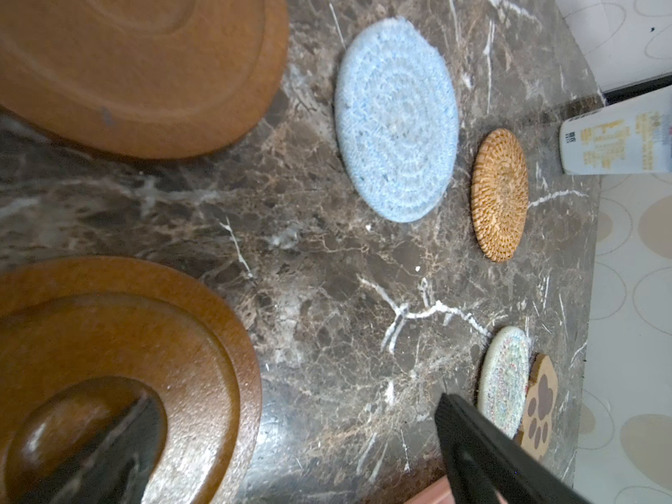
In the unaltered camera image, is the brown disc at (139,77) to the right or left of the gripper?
left

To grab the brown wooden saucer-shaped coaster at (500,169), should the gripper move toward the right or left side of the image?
right

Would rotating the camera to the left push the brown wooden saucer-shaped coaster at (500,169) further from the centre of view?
yes

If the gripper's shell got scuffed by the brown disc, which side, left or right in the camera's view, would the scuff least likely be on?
right

